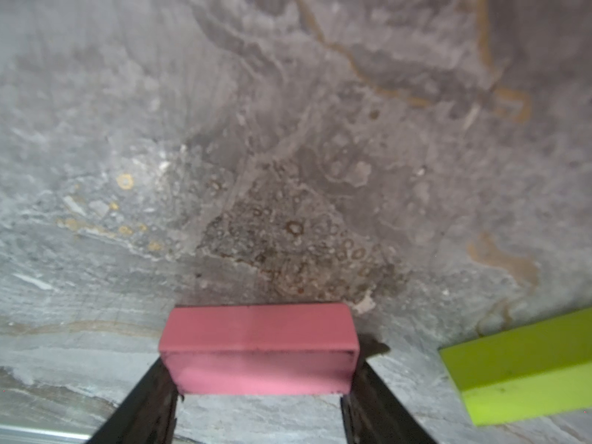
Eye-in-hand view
how far away is the surface at (313, 263) from the camera in this shot
Answer in cm. Round it. Tell me briefly.
Approximately 7 centimetres.
The surface at (416, 197) or the surface at (441, 403), which one's closer? Tell me briefly.
The surface at (416, 197) is closest.
What's the depth to the pink brick near (259, 334) (cm)? Round it. Tell me briefly.
It's 7 centimetres away.
Tell me how far into the scene the surface at (454, 267) sits, measured from the camera. Answer in cm. Round it. Tell me briefly.
Its depth is about 8 centimetres.
Give me the depth of the surface at (314, 202). Answer in cm. Round it. Tell me briefly.
The surface at (314, 202) sits about 6 centimetres away.
Judge whether the surface at (205, 232) lies more than 10 centimetres away from the camera. Reply YES or NO.
NO
distance from the surface at (416, 197) to the pink brick near (259, 334) (cm)? Round it. Tell me briefly.
approx 6 centimetres
